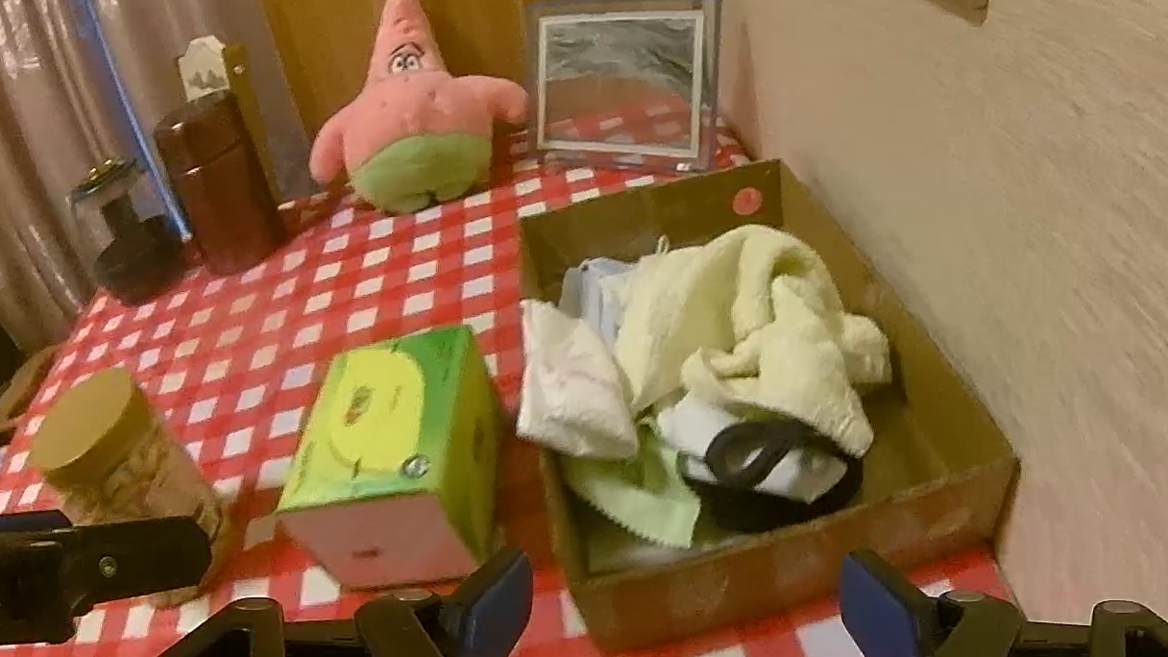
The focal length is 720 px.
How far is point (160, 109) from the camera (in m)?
1.364
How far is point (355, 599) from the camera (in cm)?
38.7
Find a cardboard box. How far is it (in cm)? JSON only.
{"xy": [733, 572], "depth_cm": 32.6}
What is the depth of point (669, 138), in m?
0.684
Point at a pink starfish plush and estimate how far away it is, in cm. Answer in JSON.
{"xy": [412, 139], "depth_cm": 66.1}
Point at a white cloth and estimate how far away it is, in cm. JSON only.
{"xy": [572, 407], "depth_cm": 35.8}
